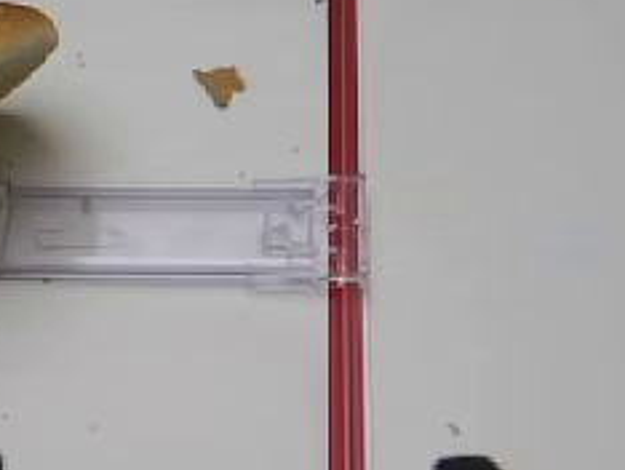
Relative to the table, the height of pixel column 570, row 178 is 0.000 meters.
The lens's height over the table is 0.336 meters.
